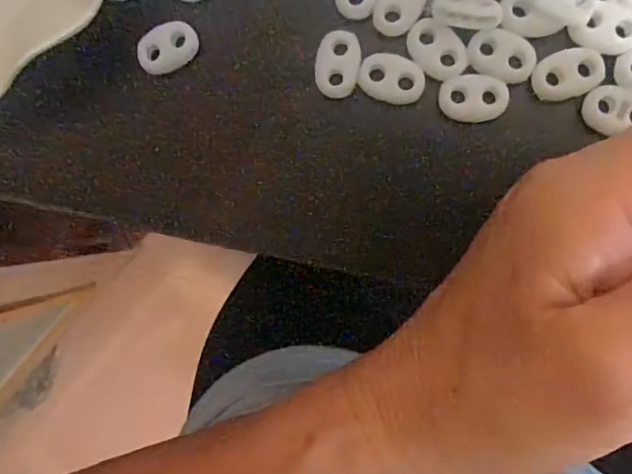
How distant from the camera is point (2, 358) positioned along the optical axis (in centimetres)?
79.3

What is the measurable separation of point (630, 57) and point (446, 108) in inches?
2.34

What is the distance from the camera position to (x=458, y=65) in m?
0.180

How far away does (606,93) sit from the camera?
0.174m

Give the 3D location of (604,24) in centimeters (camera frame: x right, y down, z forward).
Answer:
(9.2, -6.8, 17.3)

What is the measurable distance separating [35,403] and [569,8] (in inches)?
41.81

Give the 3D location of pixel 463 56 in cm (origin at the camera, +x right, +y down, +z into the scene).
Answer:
(4.9, -6.0, 18.0)

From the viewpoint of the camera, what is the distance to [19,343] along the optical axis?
0.816 metres

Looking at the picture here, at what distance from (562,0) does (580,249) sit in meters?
0.100

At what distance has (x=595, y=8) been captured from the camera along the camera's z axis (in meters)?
0.171

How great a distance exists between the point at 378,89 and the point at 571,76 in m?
0.063

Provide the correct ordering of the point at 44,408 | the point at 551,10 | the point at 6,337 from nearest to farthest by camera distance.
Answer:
the point at 551,10
the point at 6,337
the point at 44,408

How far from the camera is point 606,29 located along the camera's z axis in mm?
173

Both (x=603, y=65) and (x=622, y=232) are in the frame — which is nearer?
(x=622, y=232)

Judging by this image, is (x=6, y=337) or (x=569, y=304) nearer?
(x=569, y=304)

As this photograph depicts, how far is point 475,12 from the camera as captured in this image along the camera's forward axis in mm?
175

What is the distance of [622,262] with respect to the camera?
11.5cm

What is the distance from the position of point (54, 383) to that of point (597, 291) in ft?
3.464

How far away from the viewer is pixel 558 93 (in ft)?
0.582

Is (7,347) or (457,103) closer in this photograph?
(457,103)

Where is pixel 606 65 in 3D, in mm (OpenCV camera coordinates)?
(95, -56, 177)

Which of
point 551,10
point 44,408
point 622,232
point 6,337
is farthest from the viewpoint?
point 44,408
